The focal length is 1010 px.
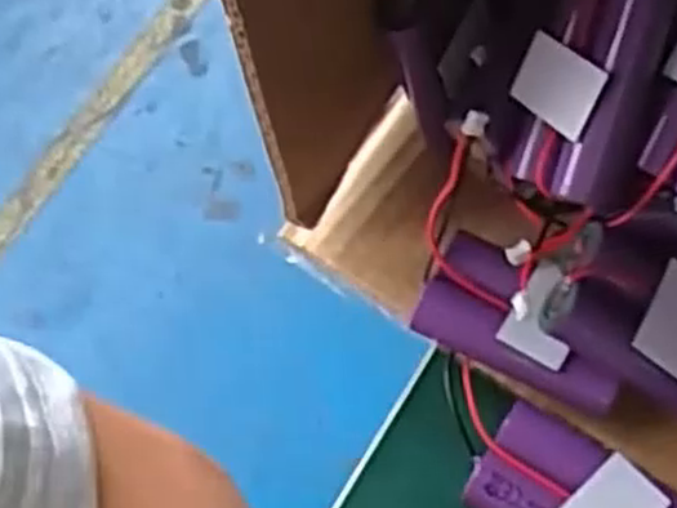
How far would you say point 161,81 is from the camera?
4.208ft

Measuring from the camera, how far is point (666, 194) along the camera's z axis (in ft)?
0.921

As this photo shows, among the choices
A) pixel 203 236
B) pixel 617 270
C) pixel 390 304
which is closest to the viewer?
pixel 617 270

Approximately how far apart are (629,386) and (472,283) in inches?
2.23

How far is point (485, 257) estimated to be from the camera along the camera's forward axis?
12.22 inches

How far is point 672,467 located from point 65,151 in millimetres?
1059

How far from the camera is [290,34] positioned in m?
0.463

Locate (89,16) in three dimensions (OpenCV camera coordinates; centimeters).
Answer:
(-32.3, -30.9, 135.7)

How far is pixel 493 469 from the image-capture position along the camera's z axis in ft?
0.950

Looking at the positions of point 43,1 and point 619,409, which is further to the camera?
point 43,1

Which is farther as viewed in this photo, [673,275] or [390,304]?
[390,304]

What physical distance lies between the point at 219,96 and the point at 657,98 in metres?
1.015

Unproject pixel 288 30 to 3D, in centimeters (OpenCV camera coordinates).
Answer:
(-2.2, -10.0, 46.1)

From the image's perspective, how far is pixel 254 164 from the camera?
1206 millimetres

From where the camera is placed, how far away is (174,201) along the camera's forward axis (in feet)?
3.975

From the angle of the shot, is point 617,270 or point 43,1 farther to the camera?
point 43,1

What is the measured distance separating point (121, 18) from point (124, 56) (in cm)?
7.6

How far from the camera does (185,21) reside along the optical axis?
1285mm

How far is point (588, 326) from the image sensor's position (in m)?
0.275

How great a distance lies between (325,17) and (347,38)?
1.6cm

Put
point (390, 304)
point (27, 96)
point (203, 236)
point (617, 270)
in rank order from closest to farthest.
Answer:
1. point (617, 270)
2. point (390, 304)
3. point (203, 236)
4. point (27, 96)

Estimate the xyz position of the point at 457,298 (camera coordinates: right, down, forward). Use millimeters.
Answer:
(36, 13, 304)
